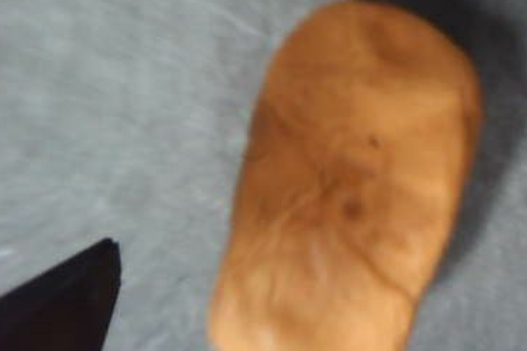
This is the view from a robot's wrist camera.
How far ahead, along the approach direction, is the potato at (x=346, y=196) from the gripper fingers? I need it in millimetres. 9 millimetres
